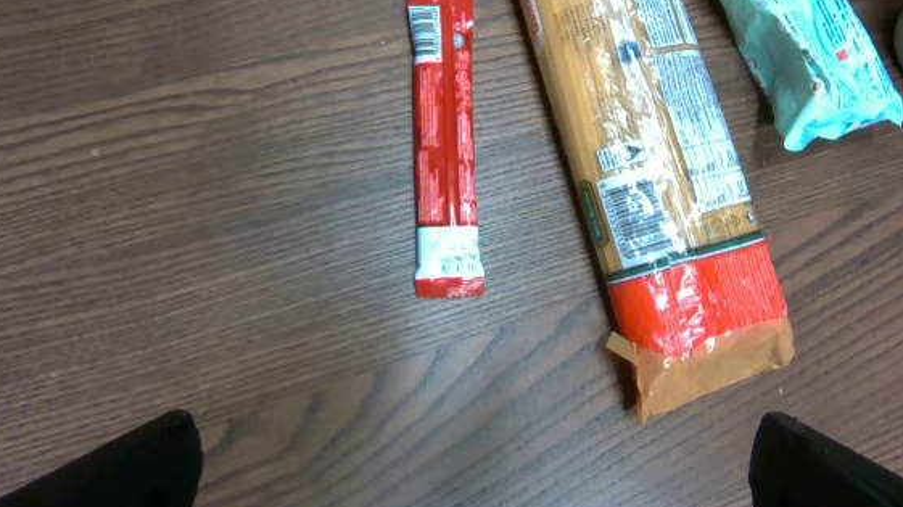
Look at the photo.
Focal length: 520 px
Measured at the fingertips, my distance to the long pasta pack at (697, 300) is 18.6 cm.
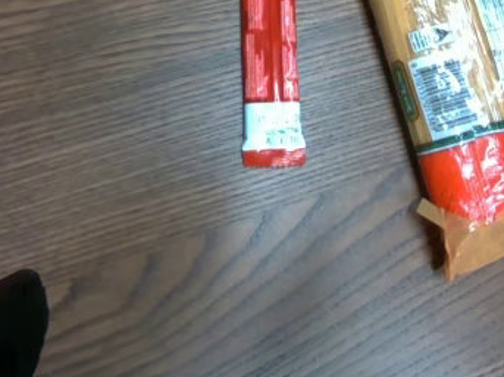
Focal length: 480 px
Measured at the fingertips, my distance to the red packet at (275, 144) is 15.7 cm.
